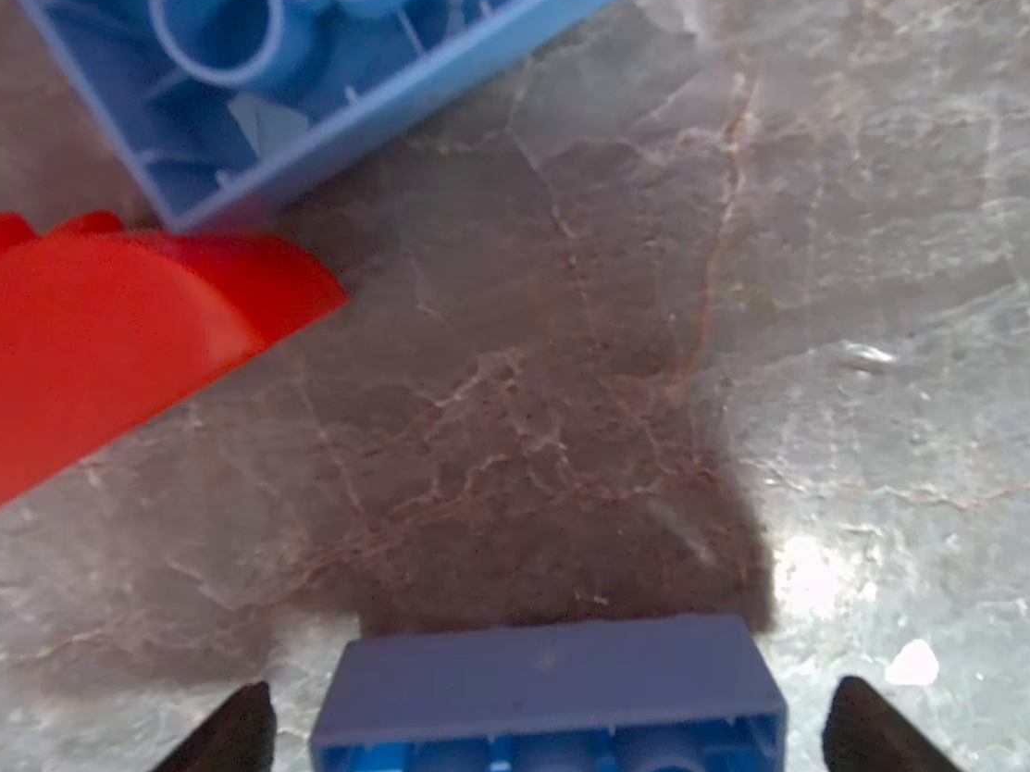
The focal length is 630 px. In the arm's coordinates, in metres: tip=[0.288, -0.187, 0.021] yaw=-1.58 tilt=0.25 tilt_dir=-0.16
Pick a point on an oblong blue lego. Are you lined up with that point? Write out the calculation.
Oblong blue lego: pixel (541, 767)
Where the gripper would land: (545, 721)
Error right in the picture ~ -0.001 m
Error up in the picture ~ 0.000 m
Picture right, in the arm's axes = (cos(yaw), sin(yaw)) = (cos(-1.58), sin(-1.58)) = (-0.009, -1.000)
Picture up, in the arm's axes = (-sin(yaw), cos(yaw)) = (1.000, -0.009)
Move = error right * picture right + error up * picture up = -0.001 * (-0.009, -1.000) + 0.000 * (1.000, -0.009) = (0.000, 0.001) m
Target = tip + move = (0.288, -0.187) + (0.000, 0.001) = (0.288, -0.186) m
Distance to move = sqrt(0.000**2 + 0.001**2) = 0.001 m
Lined up (within 0.02 m)? 0.001 < 0.02, so yes
